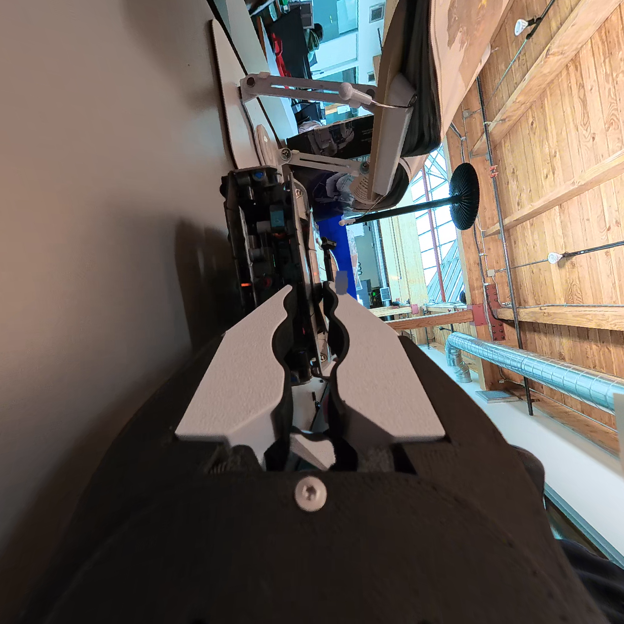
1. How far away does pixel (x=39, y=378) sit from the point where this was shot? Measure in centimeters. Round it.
about 8 centimeters
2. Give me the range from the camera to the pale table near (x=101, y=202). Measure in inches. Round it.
about 4 inches
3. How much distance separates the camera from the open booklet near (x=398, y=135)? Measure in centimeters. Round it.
about 29 centimeters
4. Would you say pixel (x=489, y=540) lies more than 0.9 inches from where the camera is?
yep
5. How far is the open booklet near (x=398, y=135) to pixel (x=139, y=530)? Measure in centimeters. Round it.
about 36 centimeters
